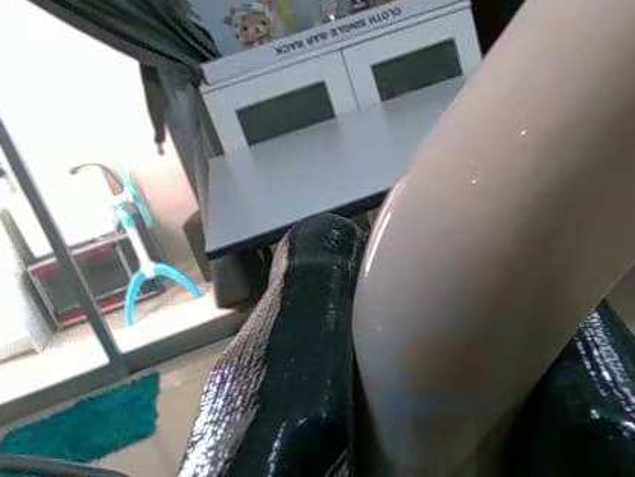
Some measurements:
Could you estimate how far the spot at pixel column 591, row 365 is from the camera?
60 mm

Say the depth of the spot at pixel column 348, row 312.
68 mm

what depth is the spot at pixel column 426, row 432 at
63 mm

